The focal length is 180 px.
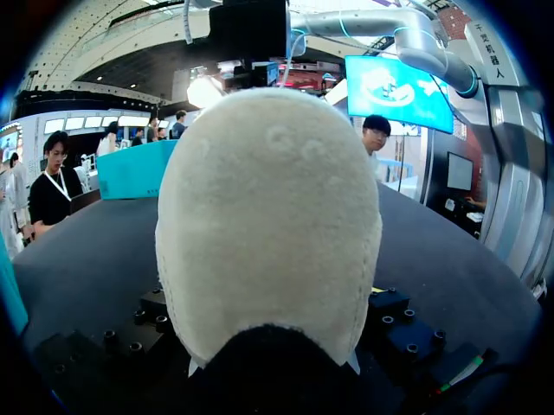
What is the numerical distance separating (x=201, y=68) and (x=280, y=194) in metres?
6.630

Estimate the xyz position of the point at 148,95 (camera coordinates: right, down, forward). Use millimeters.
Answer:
(-4570, -4185, 4386)

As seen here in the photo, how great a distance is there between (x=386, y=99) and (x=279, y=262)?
5.846 feet

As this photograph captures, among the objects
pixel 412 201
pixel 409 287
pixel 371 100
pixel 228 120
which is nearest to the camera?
pixel 228 120

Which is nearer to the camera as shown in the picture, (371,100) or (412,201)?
(412,201)

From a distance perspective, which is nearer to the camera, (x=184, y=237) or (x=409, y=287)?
(x=184, y=237)

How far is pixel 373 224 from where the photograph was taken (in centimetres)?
5.2

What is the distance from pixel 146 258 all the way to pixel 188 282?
6.94 inches

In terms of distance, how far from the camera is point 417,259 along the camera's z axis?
16.6 centimetres

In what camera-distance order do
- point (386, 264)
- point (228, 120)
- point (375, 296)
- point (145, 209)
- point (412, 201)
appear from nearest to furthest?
point (228, 120) → point (375, 296) → point (386, 264) → point (145, 209) → point (412, 201)

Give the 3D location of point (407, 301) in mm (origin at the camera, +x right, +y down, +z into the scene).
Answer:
(64, 43, 64)

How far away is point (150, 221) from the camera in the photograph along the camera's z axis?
261 millimetres

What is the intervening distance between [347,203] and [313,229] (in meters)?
0.013

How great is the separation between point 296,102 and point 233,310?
0.206 feet

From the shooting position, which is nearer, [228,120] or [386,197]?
[228,120]

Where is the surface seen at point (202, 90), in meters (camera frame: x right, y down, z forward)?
(-1.980, -3.319, 3.916)

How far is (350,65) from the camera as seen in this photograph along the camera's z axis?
3.913 feet

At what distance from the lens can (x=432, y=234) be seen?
0.719 feet

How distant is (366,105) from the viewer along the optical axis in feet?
4.216

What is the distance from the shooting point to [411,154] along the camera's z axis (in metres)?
2.064

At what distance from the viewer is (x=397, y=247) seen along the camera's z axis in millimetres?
196

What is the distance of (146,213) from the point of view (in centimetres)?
29.2

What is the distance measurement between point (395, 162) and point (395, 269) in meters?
2.425
